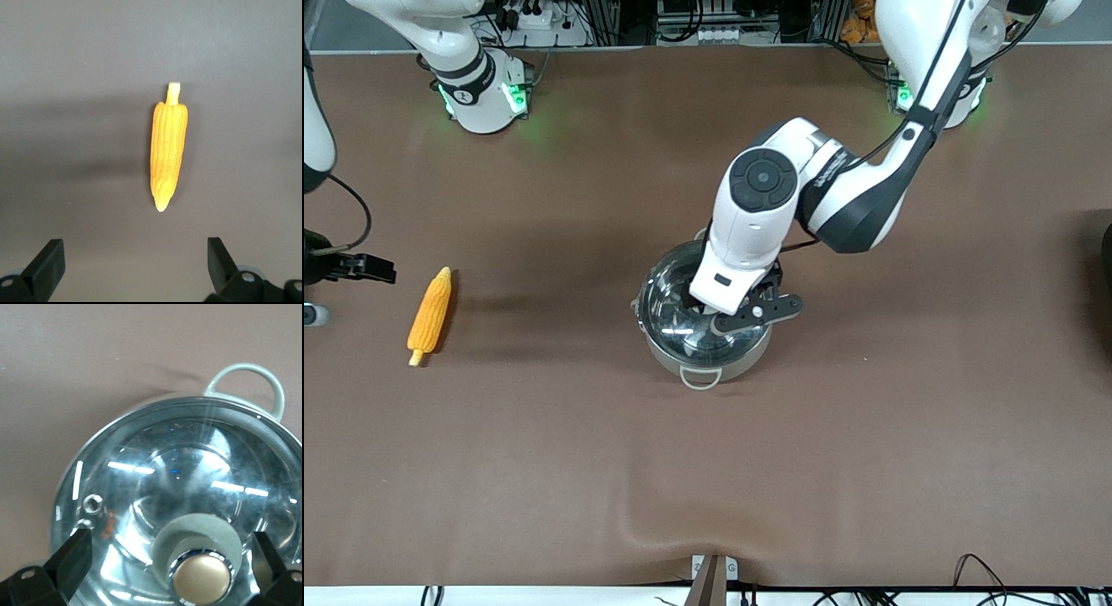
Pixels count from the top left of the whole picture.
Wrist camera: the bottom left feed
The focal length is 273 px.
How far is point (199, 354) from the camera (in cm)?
34.0
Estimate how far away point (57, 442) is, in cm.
34.0
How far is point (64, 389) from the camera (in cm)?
33.2
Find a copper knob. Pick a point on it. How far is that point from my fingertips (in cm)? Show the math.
Where the fingertips would meet: pixel (172, 545), depth ≈ 16.4 cm
Copper knob: pixel (204, 578), depth ≈ 17.3 cm
Forward = object depth - fingertip depth = 17.3 - 16.4 = 0.9 cm
Right of the fingertips ≈ 2.0 cm
Down from the fingertips ≈ 2.4 cm
Straight-line distance = sqrt(forward^2 + right^2 + down^2) = sqrt(0.9^2 + 2.0^2 + 2.4^2) = 3.3 cm
